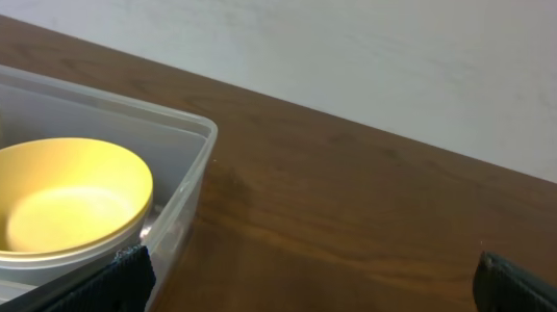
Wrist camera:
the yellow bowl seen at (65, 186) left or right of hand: Left
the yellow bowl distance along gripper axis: 0.164 meters
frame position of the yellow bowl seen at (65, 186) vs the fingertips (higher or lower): Higher
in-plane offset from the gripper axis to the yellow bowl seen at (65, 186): Left 0.200 meters, down 0.068 meters
